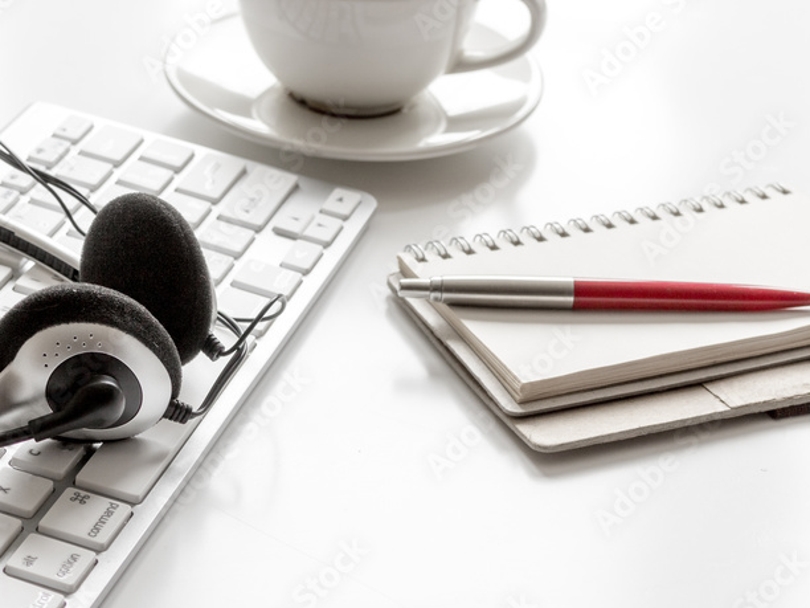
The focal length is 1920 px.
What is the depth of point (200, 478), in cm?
57.4
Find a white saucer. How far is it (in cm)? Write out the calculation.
Position in the image: (319, 134)
Endpoints: (171, 86), (526, 115)
Span in the image = sqrt((526 - 171)**2 + (115 - 86)**2) = 356 px
Real span ~ 13.4 cm
Depth = focal length * real span / span in the image = 1920 * 13.4 / 356 = 72.3 cm
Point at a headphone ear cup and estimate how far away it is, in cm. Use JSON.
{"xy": [78, 311], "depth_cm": 53.5}
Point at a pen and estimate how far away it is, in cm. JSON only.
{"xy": [598, 292], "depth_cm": 61.9}
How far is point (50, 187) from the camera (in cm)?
66.9
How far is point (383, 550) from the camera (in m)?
0.556
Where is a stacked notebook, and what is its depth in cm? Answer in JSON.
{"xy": [674, 345], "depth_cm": 60.6}
